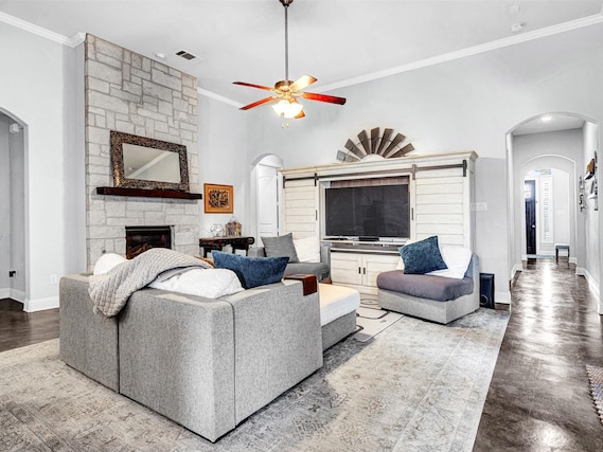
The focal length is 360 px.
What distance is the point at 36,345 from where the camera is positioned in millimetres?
3208

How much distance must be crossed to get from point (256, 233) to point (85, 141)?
3.38 m

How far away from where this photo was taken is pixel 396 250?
15.4ft

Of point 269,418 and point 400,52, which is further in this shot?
point 400,52

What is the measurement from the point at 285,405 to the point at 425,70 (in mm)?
4806

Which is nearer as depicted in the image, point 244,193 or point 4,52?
point 4,52

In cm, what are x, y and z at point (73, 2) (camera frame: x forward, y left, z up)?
(377, 238, 234)

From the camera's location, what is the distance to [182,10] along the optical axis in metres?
3.85

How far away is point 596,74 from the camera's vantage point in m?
4.05

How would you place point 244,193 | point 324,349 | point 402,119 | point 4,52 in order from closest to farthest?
1. point 324,349
2. point 4,52
3. point 402,119
4. point 244,193

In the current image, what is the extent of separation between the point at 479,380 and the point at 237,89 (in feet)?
18.3

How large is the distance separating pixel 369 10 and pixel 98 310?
3.82 m

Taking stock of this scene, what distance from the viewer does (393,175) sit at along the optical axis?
4.93 meters

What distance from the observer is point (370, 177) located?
16.6 feet

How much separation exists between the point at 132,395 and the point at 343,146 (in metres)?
4.69

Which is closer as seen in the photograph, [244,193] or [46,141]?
[46,141]

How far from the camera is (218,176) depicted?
6447 mm

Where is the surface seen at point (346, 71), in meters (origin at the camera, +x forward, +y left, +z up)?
(5.44, -0.68, 2.36)

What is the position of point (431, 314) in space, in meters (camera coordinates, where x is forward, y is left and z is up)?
(3.72, -1.36, -0.93)

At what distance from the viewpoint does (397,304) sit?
13.2 ft

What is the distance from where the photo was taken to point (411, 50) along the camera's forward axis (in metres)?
4.74

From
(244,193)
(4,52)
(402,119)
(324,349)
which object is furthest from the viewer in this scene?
(244,193)

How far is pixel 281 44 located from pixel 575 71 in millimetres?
3551
